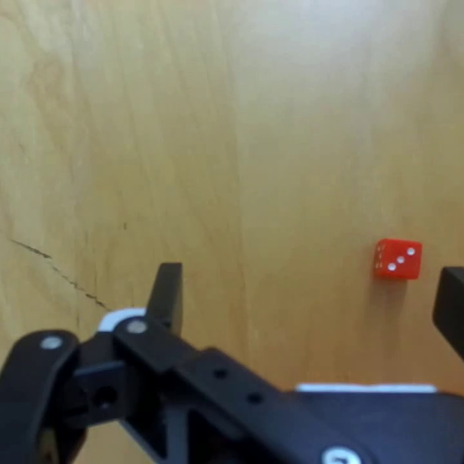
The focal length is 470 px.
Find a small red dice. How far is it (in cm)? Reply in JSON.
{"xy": [398, 253], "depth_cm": 19.6}
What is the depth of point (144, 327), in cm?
11.5
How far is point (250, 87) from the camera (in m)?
0.224
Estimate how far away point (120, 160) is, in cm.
22.6
